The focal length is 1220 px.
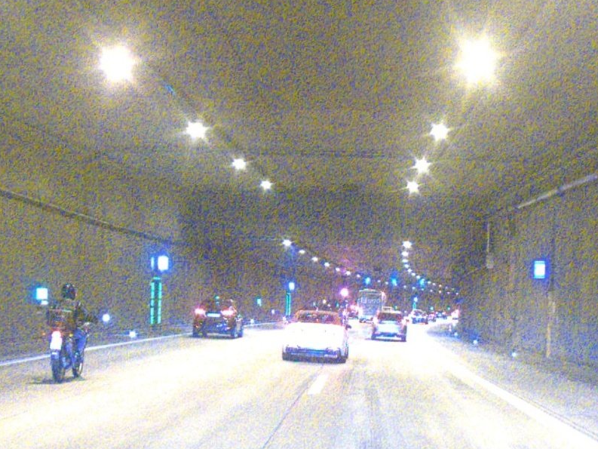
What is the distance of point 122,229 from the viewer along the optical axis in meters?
47.6

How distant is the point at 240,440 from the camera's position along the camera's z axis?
13902 mm

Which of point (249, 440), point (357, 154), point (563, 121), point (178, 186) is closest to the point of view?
point (249, 440)

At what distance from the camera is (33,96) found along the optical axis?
29.7 metres

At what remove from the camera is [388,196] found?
65544 millimetres

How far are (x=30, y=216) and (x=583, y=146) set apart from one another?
51.6 ft

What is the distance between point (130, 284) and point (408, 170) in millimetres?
12093

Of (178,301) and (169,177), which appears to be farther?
(178,301)

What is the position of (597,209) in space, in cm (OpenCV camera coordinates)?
(841, -41, 3384)

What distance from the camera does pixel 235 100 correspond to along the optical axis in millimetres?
29526

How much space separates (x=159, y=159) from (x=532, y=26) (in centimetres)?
2887

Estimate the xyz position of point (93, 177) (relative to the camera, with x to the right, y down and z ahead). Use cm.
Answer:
(-716, -154, 4368)

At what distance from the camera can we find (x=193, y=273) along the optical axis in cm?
6632

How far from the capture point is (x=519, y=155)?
41042 mm

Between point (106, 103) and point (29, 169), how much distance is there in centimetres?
560

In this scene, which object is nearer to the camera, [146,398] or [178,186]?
[146,398]

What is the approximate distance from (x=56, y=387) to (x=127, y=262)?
1110 inches

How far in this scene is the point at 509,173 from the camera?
4714cm

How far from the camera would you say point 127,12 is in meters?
19.6

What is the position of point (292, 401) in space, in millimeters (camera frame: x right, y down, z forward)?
(-99, 2748, 19845)

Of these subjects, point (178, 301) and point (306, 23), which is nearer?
point (306, 23)

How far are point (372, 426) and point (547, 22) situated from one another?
707 centimetres

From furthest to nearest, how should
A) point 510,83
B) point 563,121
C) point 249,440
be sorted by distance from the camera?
point 563,121 > point 510,83 > point 249,440
